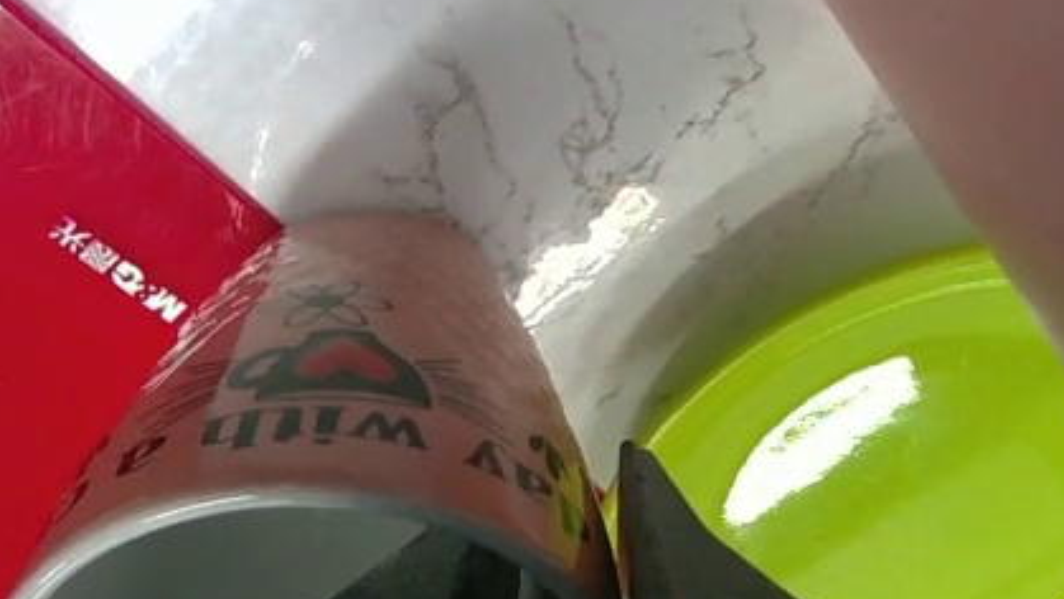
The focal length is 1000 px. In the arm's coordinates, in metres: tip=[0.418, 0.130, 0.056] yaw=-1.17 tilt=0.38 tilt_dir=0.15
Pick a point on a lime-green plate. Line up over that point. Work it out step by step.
Lime-green plate: at (900, 453)
Spot straight below the gripper: (567, 473)
Gap right in the image ≈ 0.072 m
Gap up in the image ≈ -0.028 m (measured in the arm's xy plane; from this camera angle, the point appears above the landing spot)
Image right, in the arm's axes = (cos(yaw), sin(yaw)) = (cos(-1.17), sin(-1.17)) = (0.390, -0.921)
Image up, in the arm's axes = (-sin(yaw), cos(yaw)) = (0.921, 0.390)
Move = gap right × image right + gap up × image up = 0.072 × (0.390, -0.921) + (-0.028) × (0.921, 0.390) = (0.002, -0.077) m
New position = tip + move = (0.418, 0.130) + (0.002, -0.077) = (0.420, 0.053) m
Distance to move = √(0.002² + (-0.077)²) = 0.077 m
Lined up before the move (within 0.02 m)? 0.077 ≥ 0.02, so no
